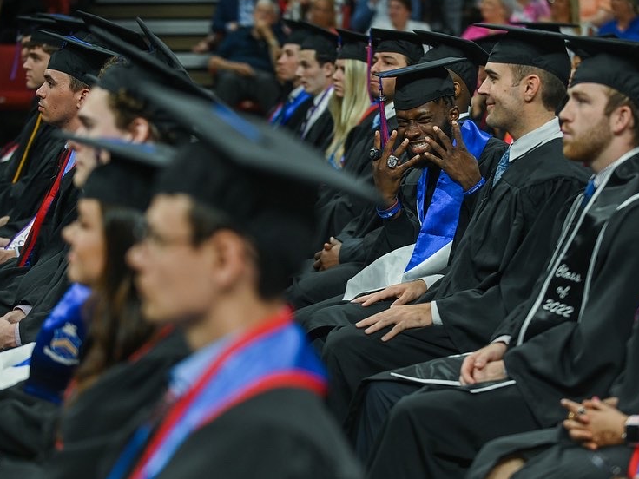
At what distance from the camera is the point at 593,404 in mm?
5850

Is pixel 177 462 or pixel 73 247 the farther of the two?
pixel 73 247

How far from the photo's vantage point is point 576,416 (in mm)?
5928

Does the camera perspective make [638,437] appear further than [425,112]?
No

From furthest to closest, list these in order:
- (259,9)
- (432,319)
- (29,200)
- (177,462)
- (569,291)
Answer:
(259,9) → (29,200) → (432,319) → (569,291) → (177,462)

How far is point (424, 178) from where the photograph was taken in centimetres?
968

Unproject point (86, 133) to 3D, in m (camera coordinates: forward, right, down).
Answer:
(6.03, -0.65, -0.29)

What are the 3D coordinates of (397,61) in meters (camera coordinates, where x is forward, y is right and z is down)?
(12.06, 0.43, -0.99)

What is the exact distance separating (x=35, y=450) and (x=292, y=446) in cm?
270

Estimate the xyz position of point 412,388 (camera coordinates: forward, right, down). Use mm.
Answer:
(7385, 317, 506)

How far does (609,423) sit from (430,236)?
141 inches

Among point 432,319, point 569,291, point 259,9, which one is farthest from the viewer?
point 259,9

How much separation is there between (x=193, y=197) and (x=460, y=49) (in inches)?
265

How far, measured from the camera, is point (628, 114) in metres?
6.90

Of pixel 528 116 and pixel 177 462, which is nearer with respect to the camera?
pixel 177 462

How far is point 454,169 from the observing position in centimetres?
880

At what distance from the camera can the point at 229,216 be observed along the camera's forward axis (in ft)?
12.3

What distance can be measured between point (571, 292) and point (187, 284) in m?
3.16

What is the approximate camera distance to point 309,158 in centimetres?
378

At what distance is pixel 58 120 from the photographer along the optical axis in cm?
990

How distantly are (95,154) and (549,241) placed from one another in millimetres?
2581

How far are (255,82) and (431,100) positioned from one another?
444 inches

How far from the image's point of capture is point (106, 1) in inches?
968
